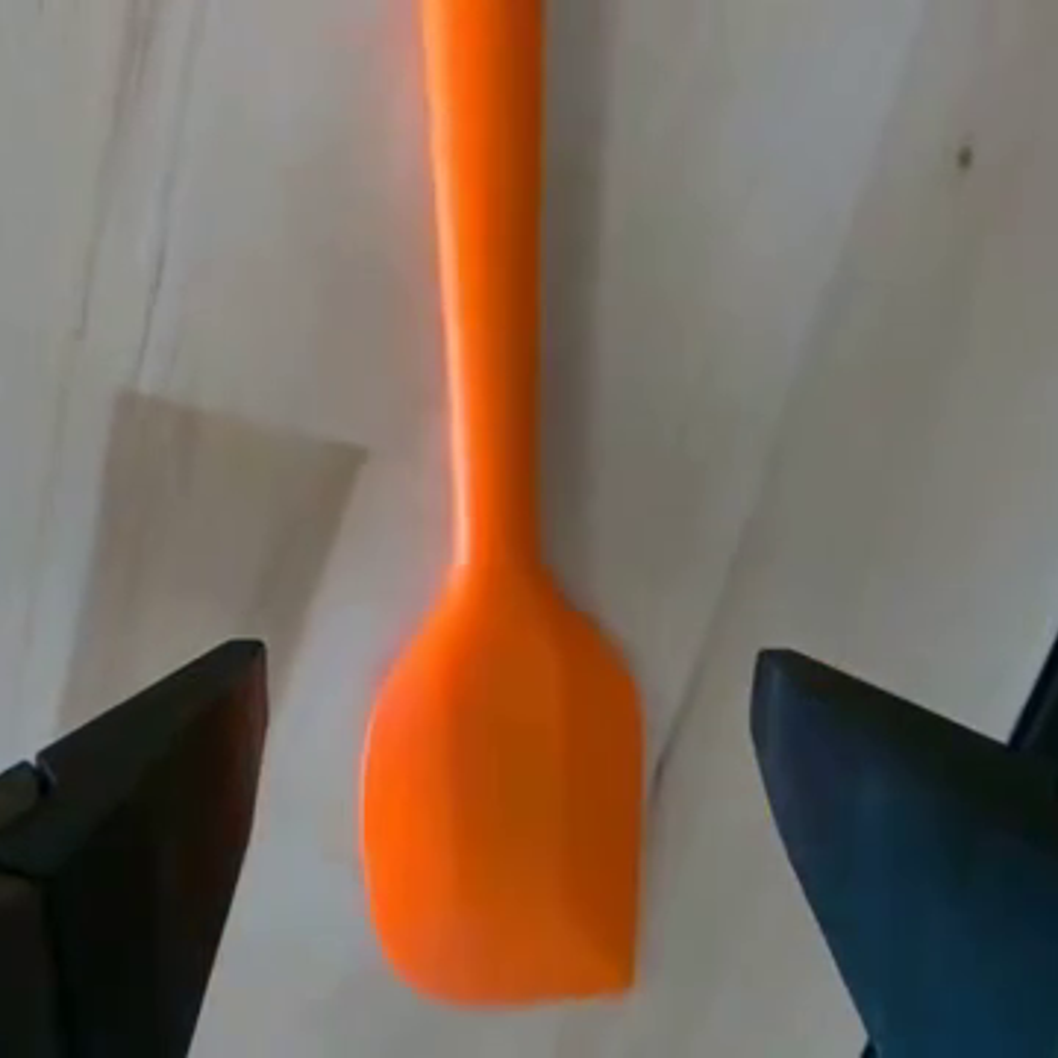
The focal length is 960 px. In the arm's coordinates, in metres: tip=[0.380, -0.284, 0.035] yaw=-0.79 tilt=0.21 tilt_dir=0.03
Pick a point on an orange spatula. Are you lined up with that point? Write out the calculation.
Orange spatula: pixel (495, 771)
Where the gripper would land: (482, 663)
Gap right in the picture ≈ 0.003 m
Gap up in the picture ≈ -0.016 m
Picture right, in the arm's axes = (cos(yaw), sin(yaw)) = (cos(-0.79), sin(-0.79)) = (0.704, -0.710)
Picture up, in the arm's axes = (-sin(yaw), cos(yaw)) = (0.710, 0.704)
Move = gap right · picture right + gap up · picture up = 0.003 · (0.704, -0.710) + (-0.016) · (0.710, 0.704) = (-0.009, -0.013) m
Target = tip + move = (0.380, -0.284) + (-0.009, -0.013) = (0.371, -0.297) m
Distance to move = √((-0.009)² + (-0.013)²) = 0.016 m
Lined up (within 0.02 m)? 0.016 < 0.02, so yes
